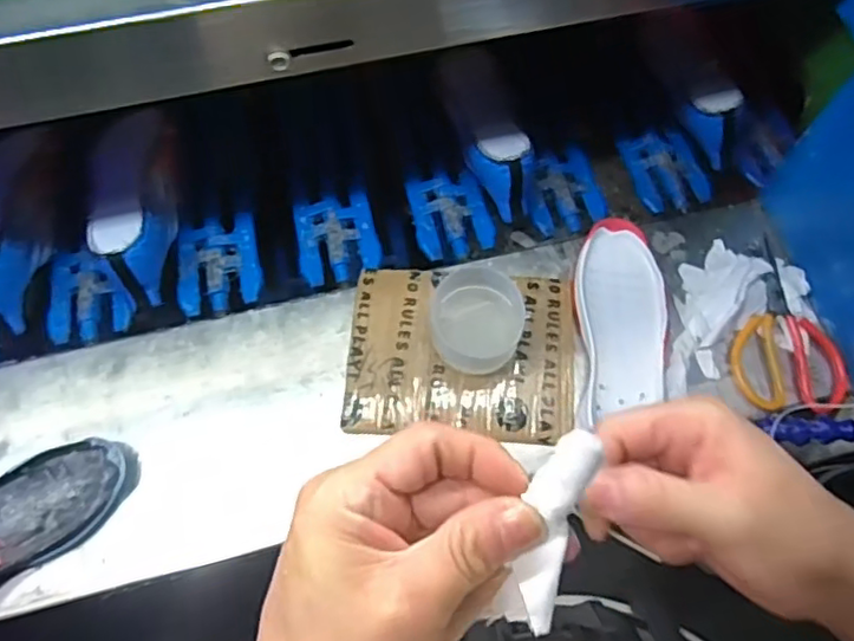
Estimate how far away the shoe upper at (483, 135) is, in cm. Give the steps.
Endpoints: (446, 52), (520, 215)
Actual size: about 22.1 cm
Size in pixels = sqrt((520 - 446)^2 + (215 - 52)^2) = 179 px
Focal length: about 690 px
Distance = focal length * actual size / size in pixels = 690 * 22.1 / 179 = 85.2 cm
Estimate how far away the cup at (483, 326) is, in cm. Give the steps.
Endpoints: (477, 265), (477, 375)
Actual size: about 11.4 cm
Size in pixels = 375 - 265 = 110 px
Distance = focal length * actual size / size in pixels = 690 * 11.4 / 110 = 71.5 cm
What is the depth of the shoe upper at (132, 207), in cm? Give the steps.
Endpoints: (163, 111), (148, 303)
Actual size: about 22.0 cm
Size in pixels = sqrt((163 - 148)^2 + (303 - 111)^2) = 193 px
Distance = focal length * actual size / size in pixels = 690 * 22.0 / 193 = 78.7 cm
